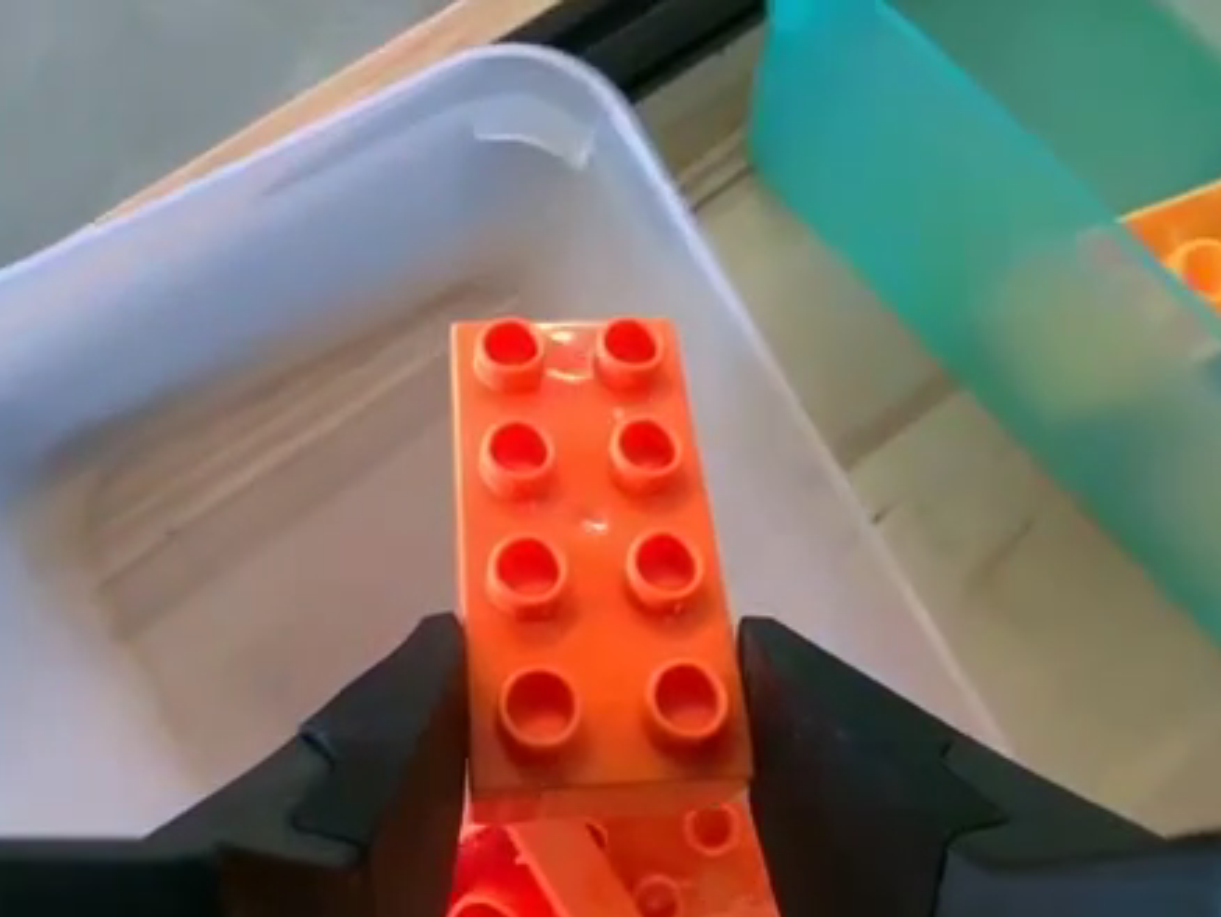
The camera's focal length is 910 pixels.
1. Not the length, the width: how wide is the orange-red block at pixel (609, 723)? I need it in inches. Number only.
1.2
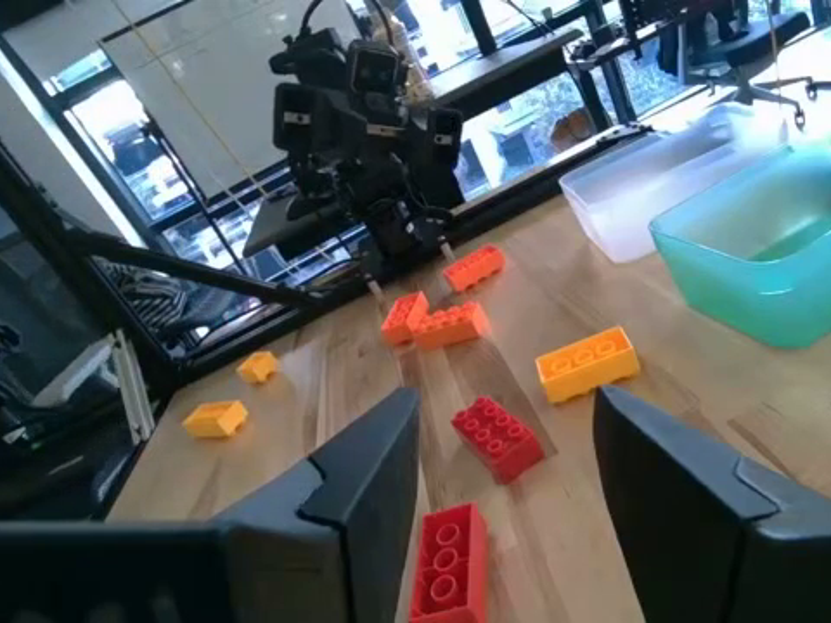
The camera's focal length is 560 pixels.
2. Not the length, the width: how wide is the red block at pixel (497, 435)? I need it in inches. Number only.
1.3
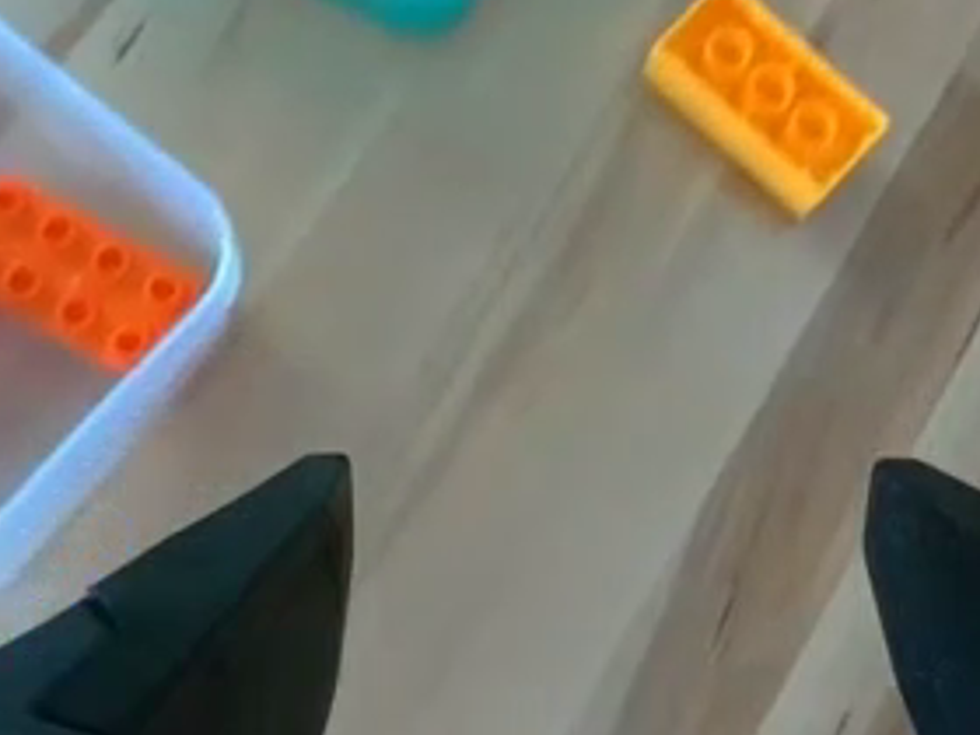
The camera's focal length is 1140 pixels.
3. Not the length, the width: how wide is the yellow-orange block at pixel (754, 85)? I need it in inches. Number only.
1.5
